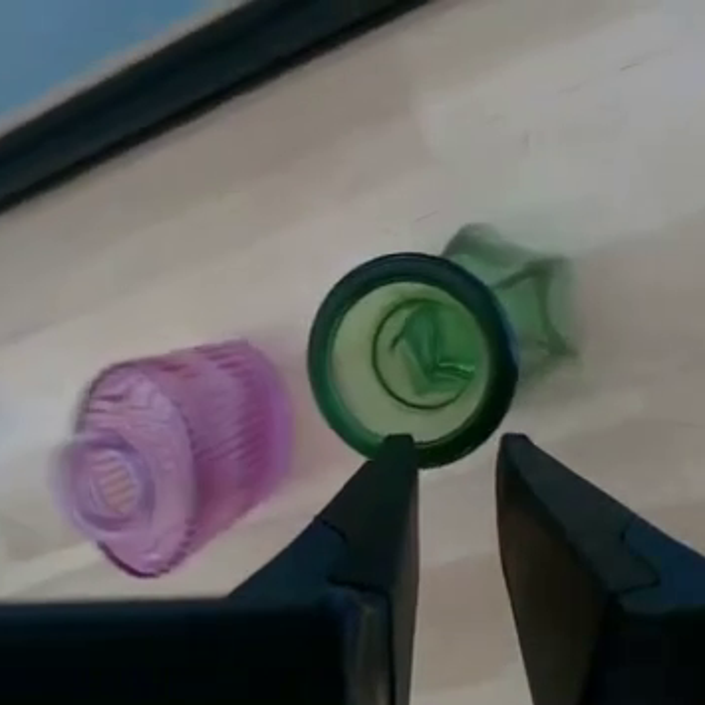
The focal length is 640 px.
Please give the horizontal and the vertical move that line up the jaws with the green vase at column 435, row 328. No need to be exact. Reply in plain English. About 1 centimeter to the left and 2 centimeters up.
